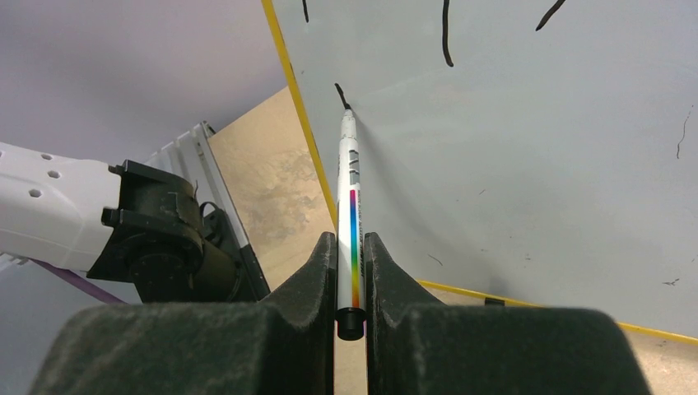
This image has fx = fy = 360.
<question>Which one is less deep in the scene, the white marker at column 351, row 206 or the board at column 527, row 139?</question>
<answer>the white marker</answer>
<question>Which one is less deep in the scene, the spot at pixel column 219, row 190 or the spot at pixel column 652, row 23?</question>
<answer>the spot at pixel column 652, row 23</answer>
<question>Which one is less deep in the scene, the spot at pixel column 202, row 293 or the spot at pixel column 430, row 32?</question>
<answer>the spot at pixel column 430, row 32</answer>
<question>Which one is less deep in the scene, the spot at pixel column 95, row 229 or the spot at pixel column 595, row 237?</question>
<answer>the spot at pixel column 595, row 237</answer>
